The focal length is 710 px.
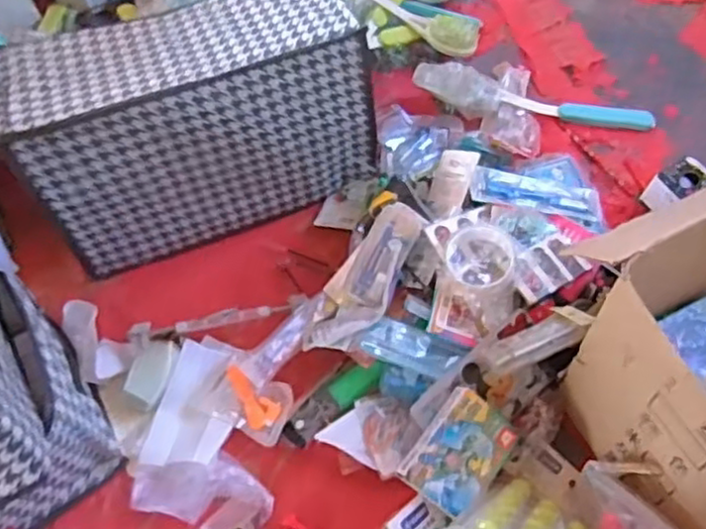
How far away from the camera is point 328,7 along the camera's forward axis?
86.3cm

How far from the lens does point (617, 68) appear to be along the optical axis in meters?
1.14

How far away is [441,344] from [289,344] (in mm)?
180

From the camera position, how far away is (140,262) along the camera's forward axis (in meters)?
0.99

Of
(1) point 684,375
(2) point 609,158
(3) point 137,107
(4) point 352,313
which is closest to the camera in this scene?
(1) point 684,375

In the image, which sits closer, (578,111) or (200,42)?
(200,42)

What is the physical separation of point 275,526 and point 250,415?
124 millimetres

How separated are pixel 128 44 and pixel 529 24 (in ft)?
2.22

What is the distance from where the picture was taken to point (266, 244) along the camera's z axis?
101.0cm

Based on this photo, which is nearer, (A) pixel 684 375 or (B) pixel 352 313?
(A) pixel 684 375

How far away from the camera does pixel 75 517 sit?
848 millimetres

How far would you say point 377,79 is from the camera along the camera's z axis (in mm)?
1097

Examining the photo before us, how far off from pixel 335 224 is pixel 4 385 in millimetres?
461

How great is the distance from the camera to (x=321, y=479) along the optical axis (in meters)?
0.83

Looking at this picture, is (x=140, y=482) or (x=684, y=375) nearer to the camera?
(x=684, y=375)

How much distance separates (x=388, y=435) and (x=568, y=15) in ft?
2.70

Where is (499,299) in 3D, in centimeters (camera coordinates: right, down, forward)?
(17.5, 4.1, 83.1)

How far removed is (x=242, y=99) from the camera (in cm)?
83.9

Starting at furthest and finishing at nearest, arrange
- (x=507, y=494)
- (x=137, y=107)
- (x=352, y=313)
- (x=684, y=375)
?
(x=352, y=313), (x=137, y=107), (x=507, y=494), (x=684, y=375)

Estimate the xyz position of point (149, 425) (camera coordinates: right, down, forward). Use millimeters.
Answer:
(-230, 184, 878)

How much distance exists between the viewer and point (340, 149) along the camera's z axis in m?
0.96

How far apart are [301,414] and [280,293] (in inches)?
6.85

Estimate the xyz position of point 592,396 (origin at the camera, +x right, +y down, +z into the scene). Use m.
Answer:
(0.261, 0.144, 0.754)
